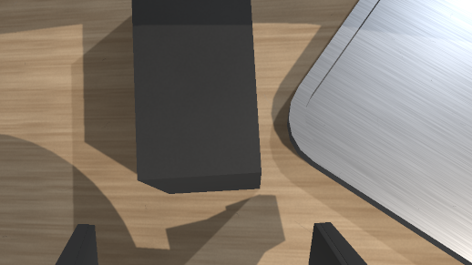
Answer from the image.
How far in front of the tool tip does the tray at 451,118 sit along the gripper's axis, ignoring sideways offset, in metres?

0.033 m.

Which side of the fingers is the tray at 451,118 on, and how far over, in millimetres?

Right: 100 mm.

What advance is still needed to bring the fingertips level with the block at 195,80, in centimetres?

0.9 cm.

